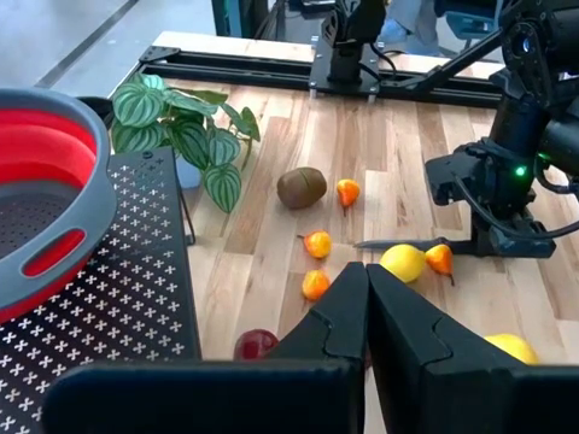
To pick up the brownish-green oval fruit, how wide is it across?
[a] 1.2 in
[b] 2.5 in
[b] 2.5 in
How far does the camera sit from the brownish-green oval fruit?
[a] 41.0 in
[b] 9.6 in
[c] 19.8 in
[c] 19.8 in
